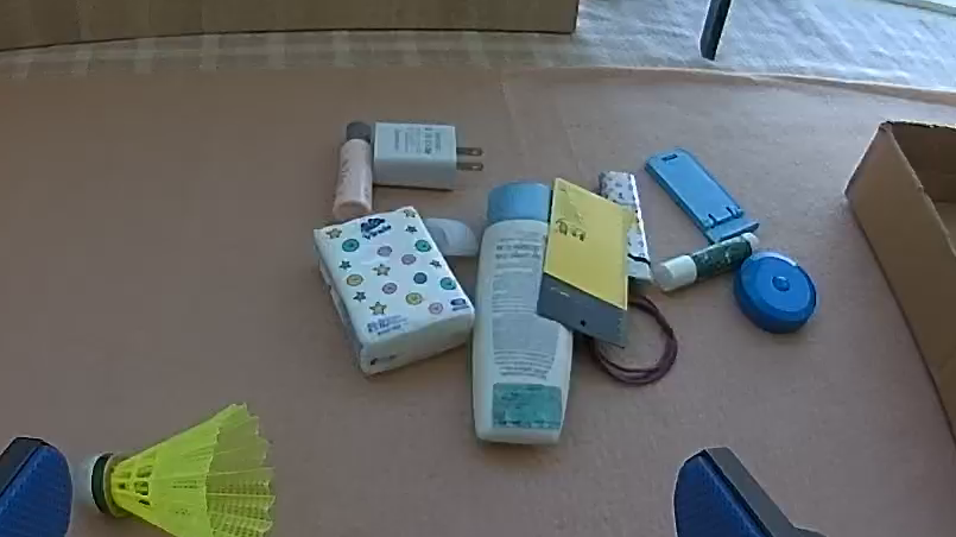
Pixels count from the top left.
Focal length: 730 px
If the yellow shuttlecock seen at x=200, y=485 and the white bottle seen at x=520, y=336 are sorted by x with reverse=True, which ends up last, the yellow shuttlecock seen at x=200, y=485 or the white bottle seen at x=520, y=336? the yellow shuttlecock
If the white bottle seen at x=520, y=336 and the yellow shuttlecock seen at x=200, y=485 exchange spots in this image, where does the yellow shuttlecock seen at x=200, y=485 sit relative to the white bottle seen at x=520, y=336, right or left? right
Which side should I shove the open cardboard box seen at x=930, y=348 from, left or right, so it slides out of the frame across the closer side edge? left
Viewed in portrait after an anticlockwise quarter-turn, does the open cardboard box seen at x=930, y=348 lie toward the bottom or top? top
